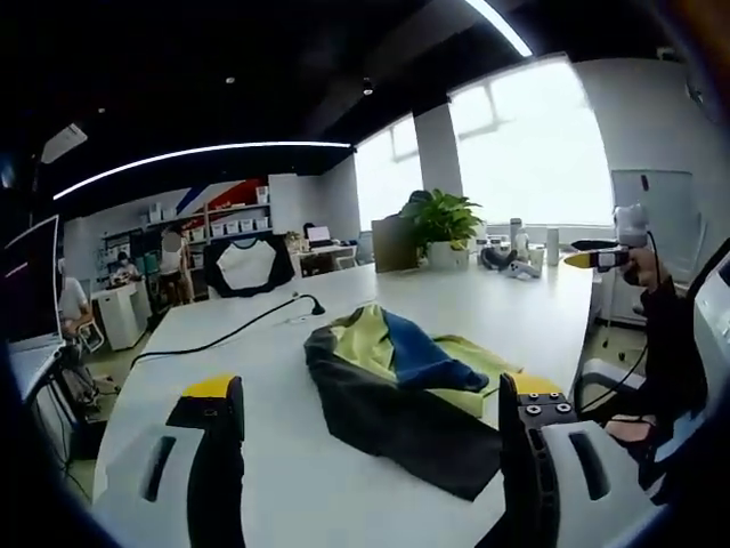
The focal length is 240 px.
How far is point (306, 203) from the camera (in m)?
5.347
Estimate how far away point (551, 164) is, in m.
1.696
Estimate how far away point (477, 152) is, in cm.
237.5
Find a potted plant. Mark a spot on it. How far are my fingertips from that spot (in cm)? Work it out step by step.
Where the fingertips would meet: at (368, 363), depth ≈ 12.4 cm
Potted plant: at (445, 219), depth ≈ 98.2 cm
Forward = object depth - fingertip depth = 98.2 - 12.4 = 85.8 cm
Right of the fingertips ≈ 31.2 cm
Down from the fingertips ≈ -27.1 cm
Distance = √(forward² + right² + down²) = √(85.8² + 31.2² + (-27.1)²) = 95.2 cm
